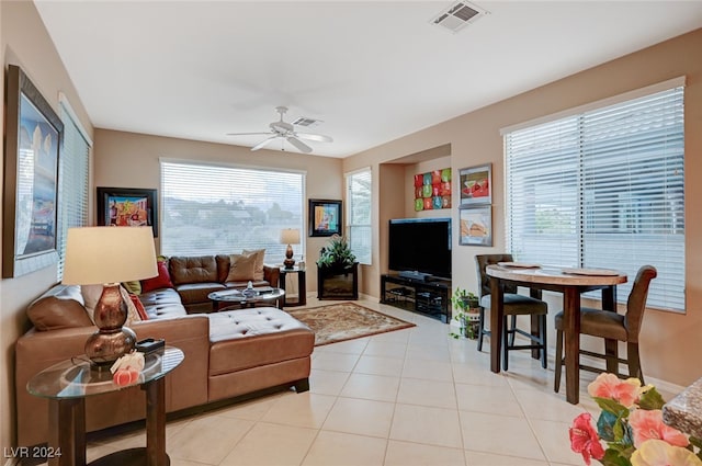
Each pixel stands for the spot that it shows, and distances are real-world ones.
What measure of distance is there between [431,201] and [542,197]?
217cm

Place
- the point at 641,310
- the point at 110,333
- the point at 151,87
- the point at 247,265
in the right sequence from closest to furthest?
the point at 110,333, the point at 641,310, the point at 151,87, the point at 247,265

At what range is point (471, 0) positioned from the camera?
2178 millimetres

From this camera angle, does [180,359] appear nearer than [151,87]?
Yes

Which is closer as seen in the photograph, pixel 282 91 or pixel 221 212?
pixel 282 91

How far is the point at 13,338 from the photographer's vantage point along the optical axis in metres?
1.85

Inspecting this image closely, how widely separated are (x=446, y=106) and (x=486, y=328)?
8.36ft

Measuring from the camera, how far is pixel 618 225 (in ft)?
9.66

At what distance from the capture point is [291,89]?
3.50 meters

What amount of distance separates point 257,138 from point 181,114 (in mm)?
1316

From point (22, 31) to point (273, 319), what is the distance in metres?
2.44

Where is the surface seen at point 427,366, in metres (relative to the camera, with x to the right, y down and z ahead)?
(0.68, 1.20, 3.15)

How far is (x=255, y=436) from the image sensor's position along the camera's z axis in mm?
2096

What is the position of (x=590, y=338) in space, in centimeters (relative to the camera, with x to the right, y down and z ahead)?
(210, 92, 310)

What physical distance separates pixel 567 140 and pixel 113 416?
4103 mm

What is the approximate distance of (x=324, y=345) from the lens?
12.2ft

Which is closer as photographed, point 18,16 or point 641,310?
point 18,16

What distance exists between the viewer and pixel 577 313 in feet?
8.27

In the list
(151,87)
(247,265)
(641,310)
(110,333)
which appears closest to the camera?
(110,333)

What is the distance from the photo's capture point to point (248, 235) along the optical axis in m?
5.90

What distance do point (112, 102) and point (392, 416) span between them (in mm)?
4188

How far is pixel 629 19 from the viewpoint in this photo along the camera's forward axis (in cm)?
238

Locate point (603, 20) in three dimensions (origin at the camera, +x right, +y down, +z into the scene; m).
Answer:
(1.71, -1.44, 2.38)
